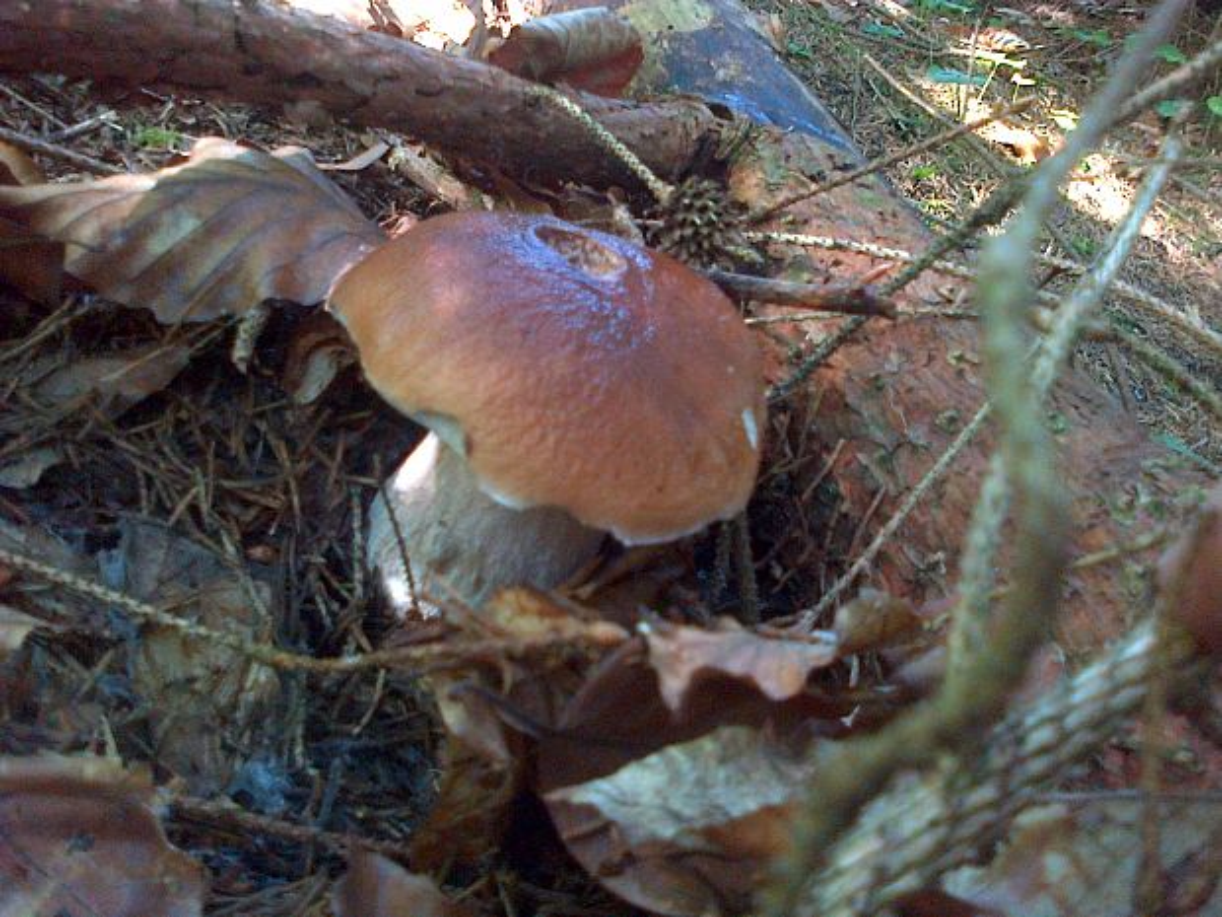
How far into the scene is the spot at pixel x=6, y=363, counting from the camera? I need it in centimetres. Maybe 33.9 centimetres.
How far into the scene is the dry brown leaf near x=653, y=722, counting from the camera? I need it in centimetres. Maybe 27.3 centimetres.
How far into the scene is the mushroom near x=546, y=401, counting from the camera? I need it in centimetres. Maybe 28.2 centimetres.
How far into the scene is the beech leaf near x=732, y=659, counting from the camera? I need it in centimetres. Maybe 25.9 centimetres.
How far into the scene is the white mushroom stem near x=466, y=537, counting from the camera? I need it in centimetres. Maybe 33.0 centimetres.
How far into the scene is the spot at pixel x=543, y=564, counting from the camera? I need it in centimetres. Maybe 32.9 centimetres.
